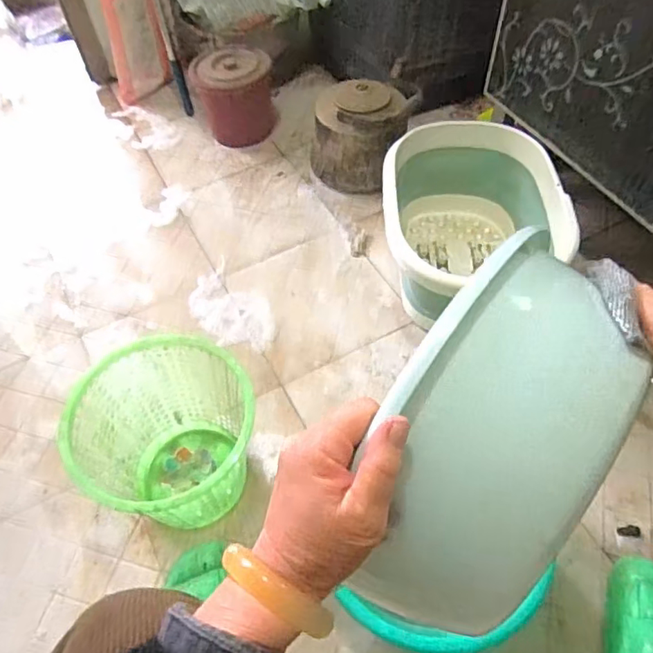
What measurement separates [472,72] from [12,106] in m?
1.344

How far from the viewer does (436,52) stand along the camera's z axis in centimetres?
144.5

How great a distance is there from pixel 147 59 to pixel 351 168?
29.18 inches

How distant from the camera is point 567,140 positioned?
42.92 inches

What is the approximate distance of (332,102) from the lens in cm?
129.6

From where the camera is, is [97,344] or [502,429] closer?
[502,429]

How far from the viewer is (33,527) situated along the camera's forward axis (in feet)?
3.025

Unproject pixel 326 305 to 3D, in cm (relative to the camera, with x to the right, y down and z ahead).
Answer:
(0.1, -4.5, 117.4)

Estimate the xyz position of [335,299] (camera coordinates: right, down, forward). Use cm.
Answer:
(1.9, -5.9, 118.6)

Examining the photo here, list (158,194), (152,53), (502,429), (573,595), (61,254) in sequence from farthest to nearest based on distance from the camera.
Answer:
(152,53)
(158,194)
(61,254)
(573,595)
(502,429)

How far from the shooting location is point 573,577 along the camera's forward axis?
84.9 cm

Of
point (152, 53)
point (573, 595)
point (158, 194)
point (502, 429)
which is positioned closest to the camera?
point (502, 429)

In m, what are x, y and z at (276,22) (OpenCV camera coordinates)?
(-0.146, -0.888, 1.616)

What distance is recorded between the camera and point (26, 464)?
38.66 inches

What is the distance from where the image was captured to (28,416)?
1.028m

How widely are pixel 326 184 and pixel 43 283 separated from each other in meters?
0.703

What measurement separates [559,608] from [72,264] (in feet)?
3.797

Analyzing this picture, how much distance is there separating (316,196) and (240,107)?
315 millimetres

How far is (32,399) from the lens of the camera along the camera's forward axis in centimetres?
104.4

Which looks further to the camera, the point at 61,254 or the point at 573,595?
the point at 61,254

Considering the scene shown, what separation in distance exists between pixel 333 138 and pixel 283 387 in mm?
625

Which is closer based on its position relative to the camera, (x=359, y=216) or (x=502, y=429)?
(x=502, y=429)

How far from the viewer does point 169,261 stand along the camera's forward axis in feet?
4.106
